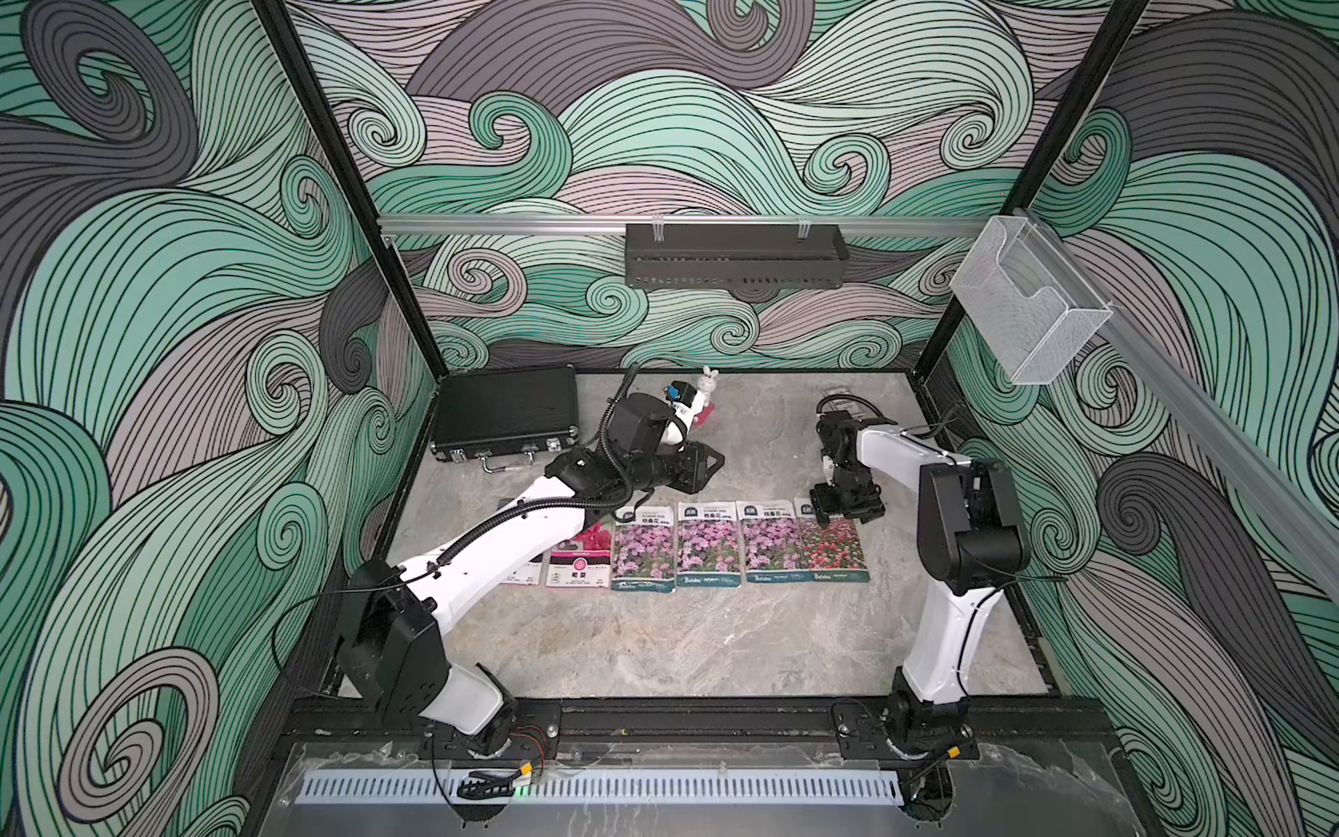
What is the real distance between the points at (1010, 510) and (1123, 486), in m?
0.367
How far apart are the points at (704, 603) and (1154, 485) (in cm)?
67.0
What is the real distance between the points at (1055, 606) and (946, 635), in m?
0.450
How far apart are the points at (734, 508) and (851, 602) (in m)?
0.259
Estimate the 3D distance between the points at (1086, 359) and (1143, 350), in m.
0.127
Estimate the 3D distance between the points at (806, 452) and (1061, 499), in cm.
43.5
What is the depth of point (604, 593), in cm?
88.8
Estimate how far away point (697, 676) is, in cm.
80.5
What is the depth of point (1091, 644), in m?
0.798
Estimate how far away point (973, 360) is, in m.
1.088
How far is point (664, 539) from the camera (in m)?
0.947
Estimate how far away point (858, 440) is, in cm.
74.2
